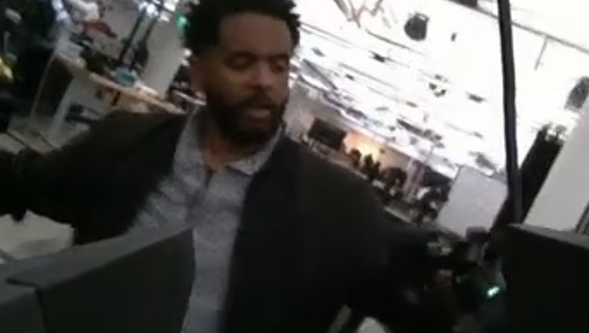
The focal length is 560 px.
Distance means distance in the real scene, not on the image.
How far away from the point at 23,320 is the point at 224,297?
2.374ft

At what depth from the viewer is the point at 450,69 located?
4.582 metres

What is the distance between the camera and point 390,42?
4.715 meters

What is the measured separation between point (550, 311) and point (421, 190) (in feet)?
14.573

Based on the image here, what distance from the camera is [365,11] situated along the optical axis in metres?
4.793

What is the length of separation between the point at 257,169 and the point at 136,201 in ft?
0.576

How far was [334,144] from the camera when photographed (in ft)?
15.560

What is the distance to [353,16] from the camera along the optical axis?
4.810m

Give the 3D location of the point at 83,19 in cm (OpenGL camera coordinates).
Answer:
(-173.0, 120.3, -457.1)

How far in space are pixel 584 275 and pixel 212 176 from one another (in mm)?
732

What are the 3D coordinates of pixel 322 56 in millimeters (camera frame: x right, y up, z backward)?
(249, 965, -4858)

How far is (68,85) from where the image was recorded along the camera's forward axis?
4061 millimetres

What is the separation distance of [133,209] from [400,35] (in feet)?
13.886

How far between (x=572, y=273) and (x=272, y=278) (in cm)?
69.9

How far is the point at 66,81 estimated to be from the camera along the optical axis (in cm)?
406.5

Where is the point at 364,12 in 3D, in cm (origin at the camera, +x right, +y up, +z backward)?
(60.4, 132.9, -479.5)

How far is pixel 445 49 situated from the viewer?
4.603 m

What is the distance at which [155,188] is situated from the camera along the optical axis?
79.7 centimetres
